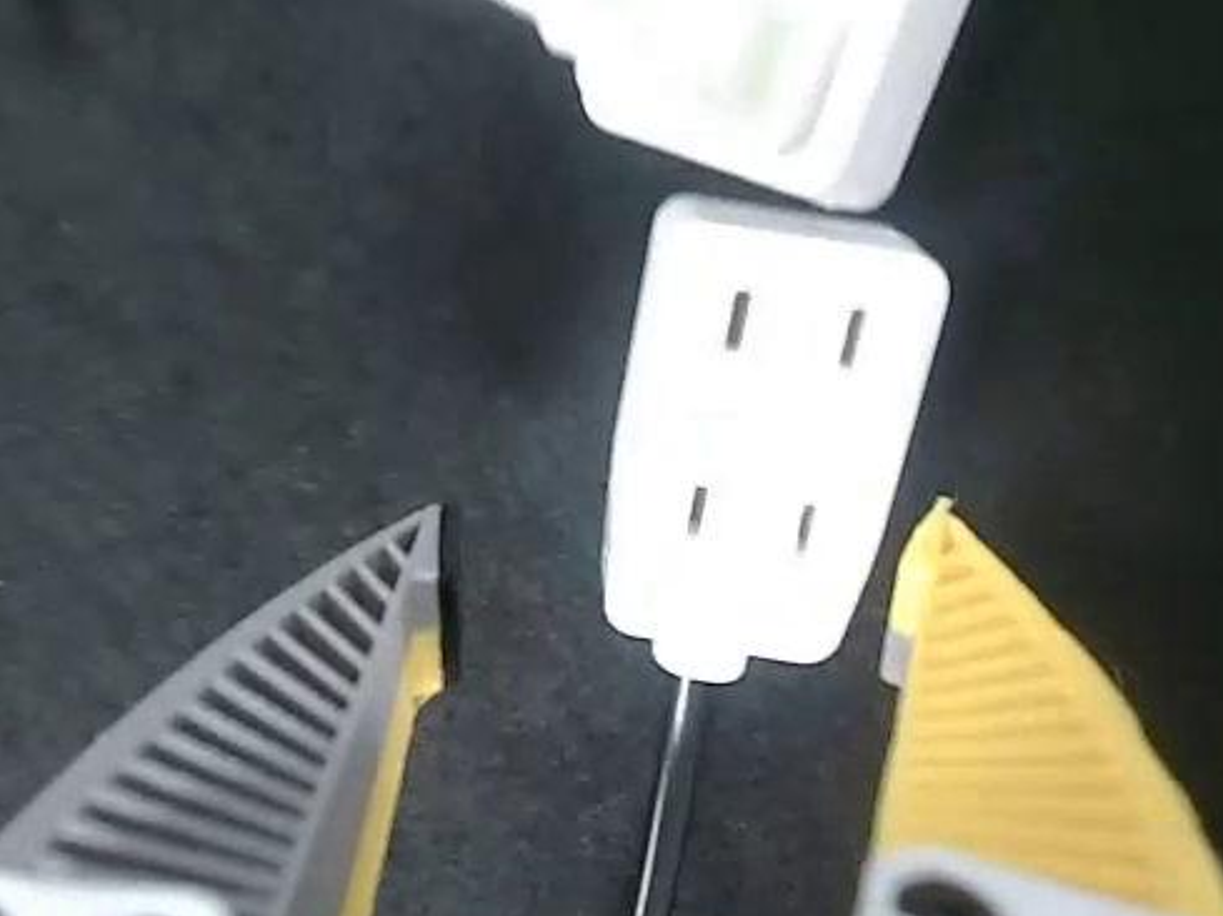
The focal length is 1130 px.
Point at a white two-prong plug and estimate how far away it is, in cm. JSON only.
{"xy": [784, 336], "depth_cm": 11.3}
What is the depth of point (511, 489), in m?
0.135
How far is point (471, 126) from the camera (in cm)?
12.3
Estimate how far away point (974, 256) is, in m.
0.124
